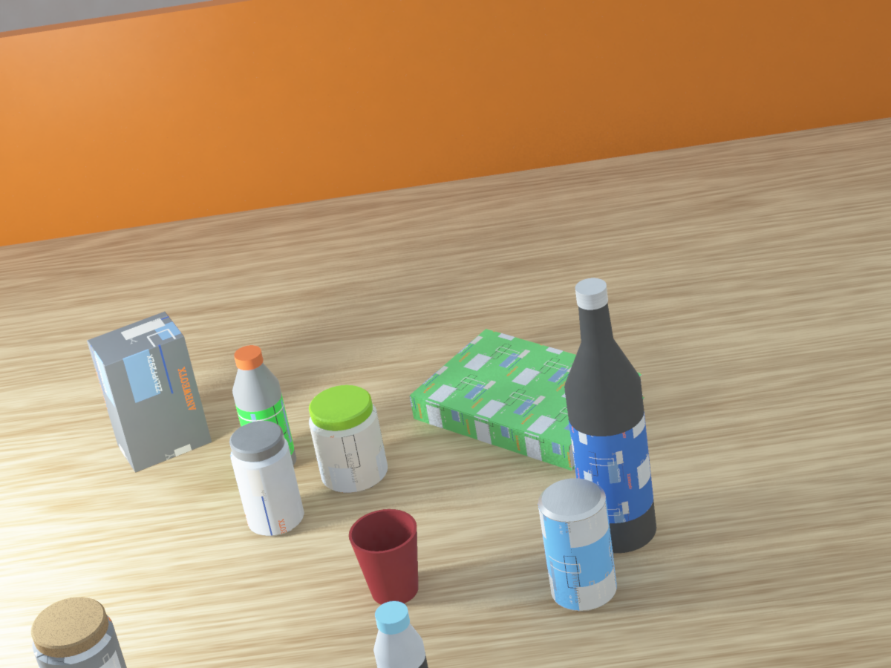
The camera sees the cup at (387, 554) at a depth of 6.2 ft.
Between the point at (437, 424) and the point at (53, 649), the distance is 1.8 ft.
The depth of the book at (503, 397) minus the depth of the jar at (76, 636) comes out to 1.2 ft.
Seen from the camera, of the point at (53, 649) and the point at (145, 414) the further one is the point at (145, 414).
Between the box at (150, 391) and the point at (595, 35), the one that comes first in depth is the box at (150, 391).
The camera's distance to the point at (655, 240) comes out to 8.1 ft.
